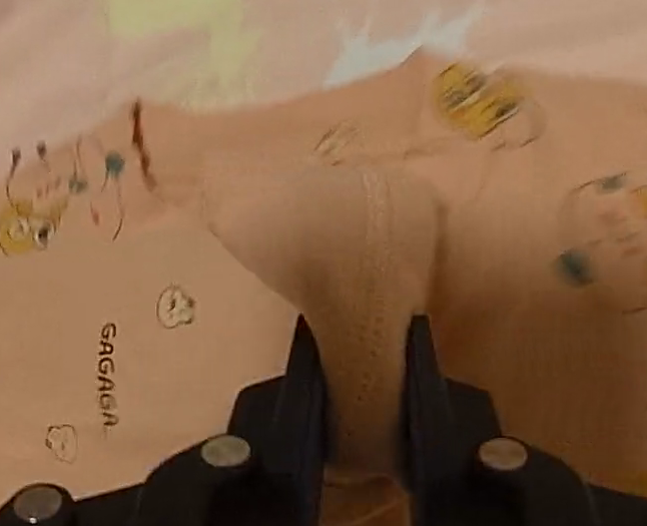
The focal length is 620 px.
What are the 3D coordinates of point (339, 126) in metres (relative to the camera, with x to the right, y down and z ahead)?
(0.005, -0.043, 0.192)

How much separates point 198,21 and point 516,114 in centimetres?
13.0

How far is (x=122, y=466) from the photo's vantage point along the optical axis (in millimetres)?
175

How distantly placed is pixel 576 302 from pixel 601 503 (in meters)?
0.080

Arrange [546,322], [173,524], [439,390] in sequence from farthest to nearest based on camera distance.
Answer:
[546,322] → [439,390] → [173,524]

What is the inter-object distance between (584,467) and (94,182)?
187mm

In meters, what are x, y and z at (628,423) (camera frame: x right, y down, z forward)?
(0.073, 0.041, 0.133)

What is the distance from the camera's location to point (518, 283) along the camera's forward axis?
156 millimetres

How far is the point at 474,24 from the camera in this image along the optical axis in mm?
190

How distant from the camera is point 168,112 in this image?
21.7 cm

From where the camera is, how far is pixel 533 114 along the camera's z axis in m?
0.171

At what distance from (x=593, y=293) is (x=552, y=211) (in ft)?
0.085

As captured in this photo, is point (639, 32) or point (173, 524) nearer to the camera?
point (173, 524)

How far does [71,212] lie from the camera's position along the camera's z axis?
0.712ft

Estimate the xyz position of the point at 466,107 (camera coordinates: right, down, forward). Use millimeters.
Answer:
(43, -46, 178)

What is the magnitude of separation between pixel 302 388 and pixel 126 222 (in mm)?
127

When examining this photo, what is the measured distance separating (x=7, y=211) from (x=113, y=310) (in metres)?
0.077

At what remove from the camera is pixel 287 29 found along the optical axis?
21.3cm

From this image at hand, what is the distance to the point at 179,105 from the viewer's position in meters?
0.217

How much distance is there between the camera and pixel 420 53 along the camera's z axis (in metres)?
0.192

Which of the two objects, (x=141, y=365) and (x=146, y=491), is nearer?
(x=146, y=491)

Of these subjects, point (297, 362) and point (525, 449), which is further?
point (297, 362)

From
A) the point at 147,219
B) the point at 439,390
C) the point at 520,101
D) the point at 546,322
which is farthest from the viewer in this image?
the point at 147,219
